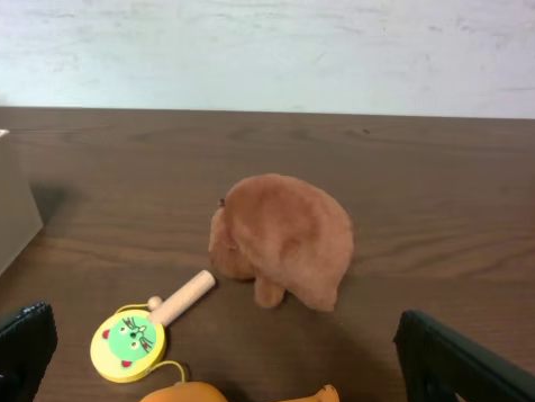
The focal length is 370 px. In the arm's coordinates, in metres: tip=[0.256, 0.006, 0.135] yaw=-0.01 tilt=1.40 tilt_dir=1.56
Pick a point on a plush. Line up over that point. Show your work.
Plush: at (282, 234)
Spot straight below the gripper: below the picture
Error right in the picture ≈ 0.037 m
Error up in the picture ≈ 0.131 m
Picture right, in the arm's axes = (cos(yaw), sin(yaw)) = (cos(-0.01), sin(-0.01)) = (1.000, -0.010)
Picture up, in the arm's axes = (-sin(yaw), cos(yaw)) = (0.010, 1.000)
Move = error right * picture right + error up * picture up = 0.037 * (1.000, -0.010) + 0.131 * (0.010, 1.000) = (0.038, 0.131) m
Target = tip + move = (0.256, 0.006) + (0.038, 0.131) = (0.294, 0.137) m
Distance to move = sqrt(0.038^2 + 0.131^2) = 0.136 m
Lined up before moving (within 0.02 m)? 0.136 >= 0.02, so no
